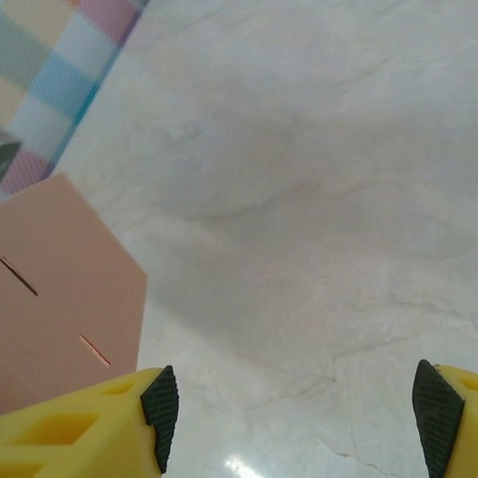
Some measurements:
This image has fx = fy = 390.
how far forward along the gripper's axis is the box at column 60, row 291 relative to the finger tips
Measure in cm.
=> 8.5 cm along the approach axis.
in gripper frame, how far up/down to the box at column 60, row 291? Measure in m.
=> Move the gripper 0.029 m down.
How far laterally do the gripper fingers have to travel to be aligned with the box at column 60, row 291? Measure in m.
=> Maybe 0.109 m to the left.
